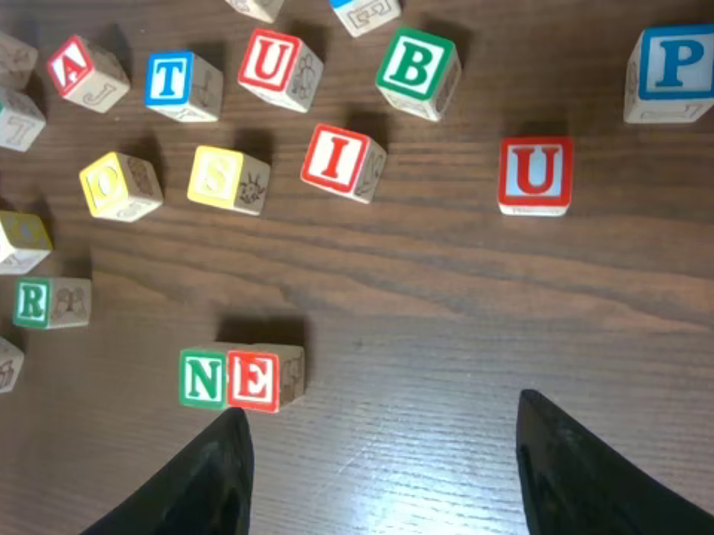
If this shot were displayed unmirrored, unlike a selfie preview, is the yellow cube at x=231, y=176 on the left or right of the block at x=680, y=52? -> Left.
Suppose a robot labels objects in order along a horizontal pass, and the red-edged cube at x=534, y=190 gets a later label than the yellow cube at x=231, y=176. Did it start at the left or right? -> Left.
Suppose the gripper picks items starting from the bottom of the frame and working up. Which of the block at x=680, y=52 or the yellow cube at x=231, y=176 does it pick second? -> The block.
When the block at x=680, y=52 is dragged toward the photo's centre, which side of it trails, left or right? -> Right.
